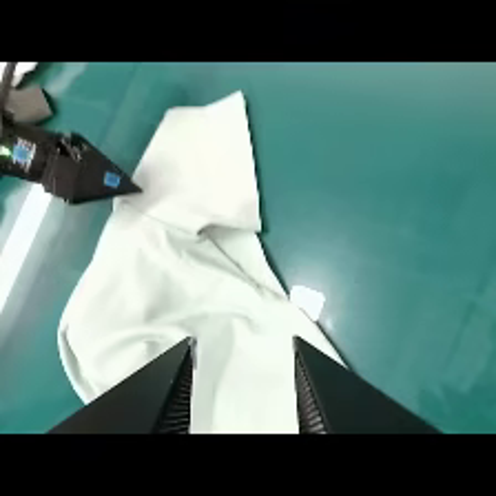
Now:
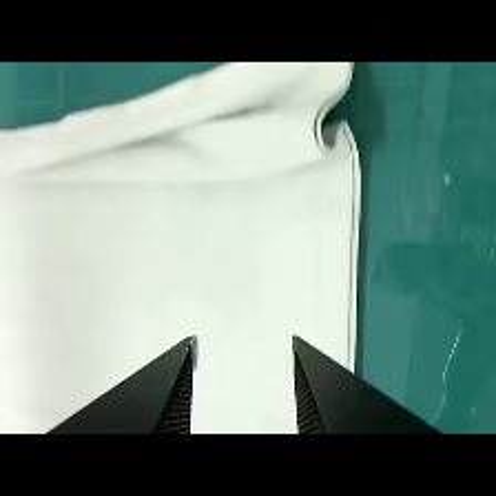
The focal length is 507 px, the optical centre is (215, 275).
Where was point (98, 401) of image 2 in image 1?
on the gripper
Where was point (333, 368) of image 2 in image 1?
on the gripper
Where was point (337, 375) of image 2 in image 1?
on the gripper
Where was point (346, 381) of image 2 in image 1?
on the gripper
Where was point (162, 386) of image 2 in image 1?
on the gripper
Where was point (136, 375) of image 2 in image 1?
on the gripper
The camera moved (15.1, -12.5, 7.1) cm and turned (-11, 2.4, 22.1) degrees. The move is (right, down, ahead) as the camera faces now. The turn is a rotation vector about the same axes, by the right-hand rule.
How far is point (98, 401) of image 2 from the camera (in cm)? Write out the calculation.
Match in image 1: it moves with the camera, so can't triangulate
Estimated depth ≈ 11.5 cm
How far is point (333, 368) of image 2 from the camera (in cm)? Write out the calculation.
Match in image 1: it moves with the camera, so can't triangulate
Estimated depth ≈ 14.3 cm
